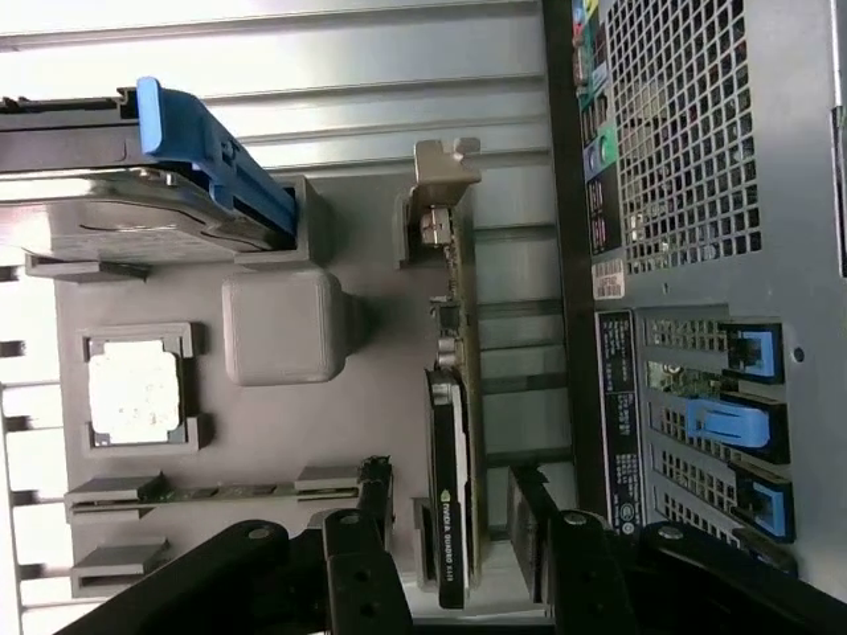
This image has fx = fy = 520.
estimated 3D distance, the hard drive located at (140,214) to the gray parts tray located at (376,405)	155 mm
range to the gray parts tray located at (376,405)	271 mm
